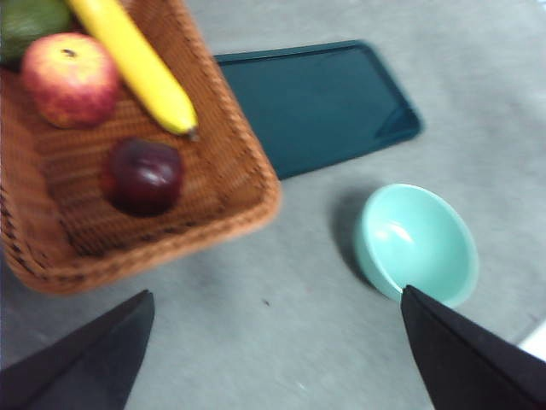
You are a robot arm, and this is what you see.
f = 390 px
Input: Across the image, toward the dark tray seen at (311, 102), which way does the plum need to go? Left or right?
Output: right
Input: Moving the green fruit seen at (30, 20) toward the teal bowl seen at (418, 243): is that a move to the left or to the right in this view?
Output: right
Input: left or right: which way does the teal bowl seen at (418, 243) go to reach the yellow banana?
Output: left
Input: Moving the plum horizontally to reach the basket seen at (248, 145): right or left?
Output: right
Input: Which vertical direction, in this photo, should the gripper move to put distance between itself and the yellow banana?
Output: down
